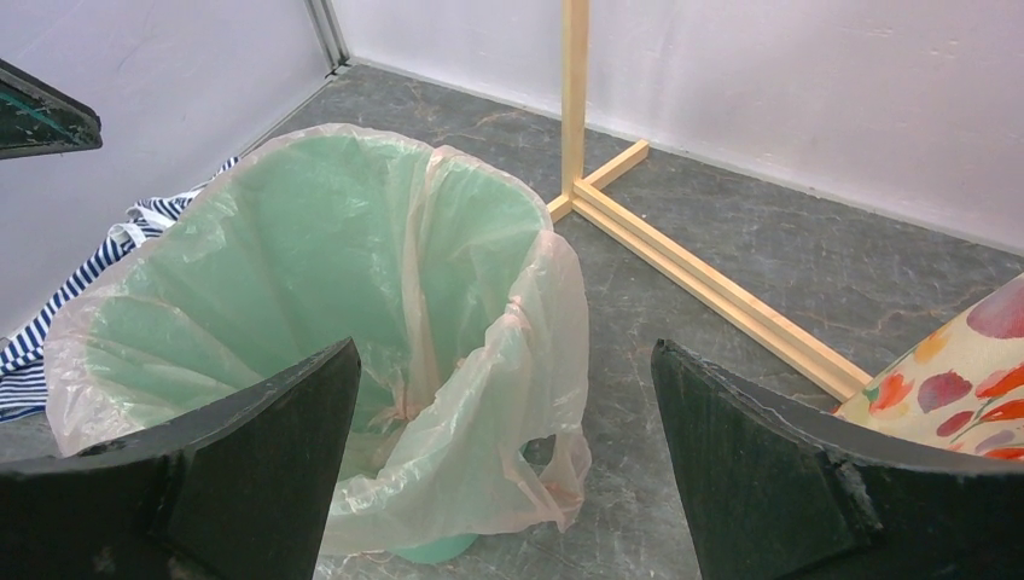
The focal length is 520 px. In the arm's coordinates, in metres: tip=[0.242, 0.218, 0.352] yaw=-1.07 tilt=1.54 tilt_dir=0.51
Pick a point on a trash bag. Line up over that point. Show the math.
Trash bag: at (360, 236)
Where the gripper would land: (540, 566)
Offset right in the picture ≈ -0.123 m
Offset up in the picture ≈ 0.193 m
Picture right, in the arm's axes = (cos(yaw), sin(yaw)) = (cos(-1.07), sin(-1.07)) = (0.480, -0.877)
Picture up, in the arm's axes = (-sin(yaw), cos(yaw)) = (0.877, 0.480)
Move = offset right · picture right + offset up · picture up = -0.123 · (0.480, -0.877) + 0.193 · (0.877, 0.480) = (0.110, 0.201) m
New position = tip + move = (0.242, 0.218) + (0.110, 0.201) = (0.352, 0.419) m
Distance to move = √(0.110² + 0.201²) = 0.229 m
Lined up before moving (within 0.02 m)? 0.229 ≥ 0.02, so no
